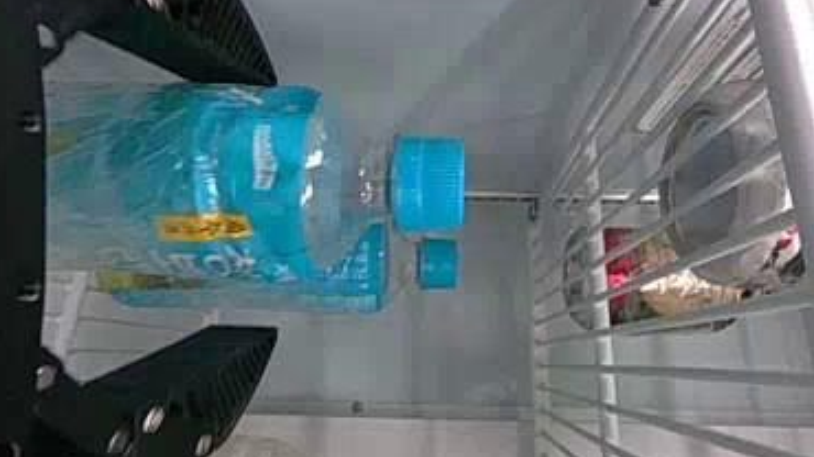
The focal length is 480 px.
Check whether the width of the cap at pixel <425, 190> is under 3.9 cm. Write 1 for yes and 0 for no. 1
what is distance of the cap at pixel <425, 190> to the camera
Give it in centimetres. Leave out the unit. 14.8
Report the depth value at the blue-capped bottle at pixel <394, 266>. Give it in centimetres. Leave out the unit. 28.4
